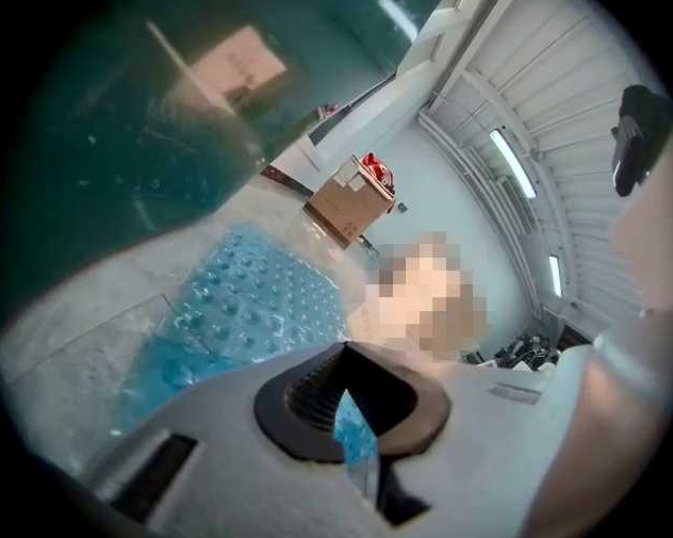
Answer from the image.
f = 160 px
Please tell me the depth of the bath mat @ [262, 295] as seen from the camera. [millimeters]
301 mm
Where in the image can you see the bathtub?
No bathtub visible
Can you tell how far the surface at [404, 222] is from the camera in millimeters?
2906 mm
